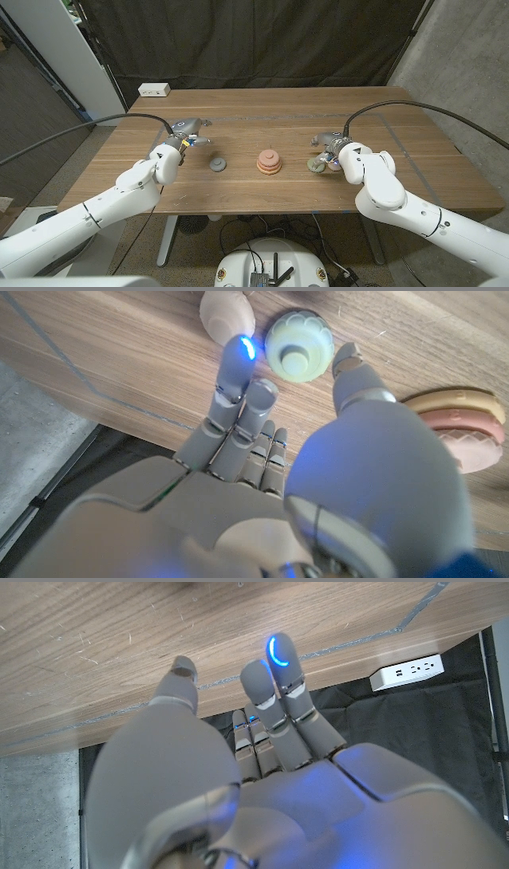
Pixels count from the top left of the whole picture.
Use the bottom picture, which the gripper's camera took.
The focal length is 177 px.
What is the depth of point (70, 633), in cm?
17.7
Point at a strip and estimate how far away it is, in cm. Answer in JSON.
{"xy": [405, 668], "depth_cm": 46.2}
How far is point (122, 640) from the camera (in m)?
0.201
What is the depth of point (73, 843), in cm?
80.7
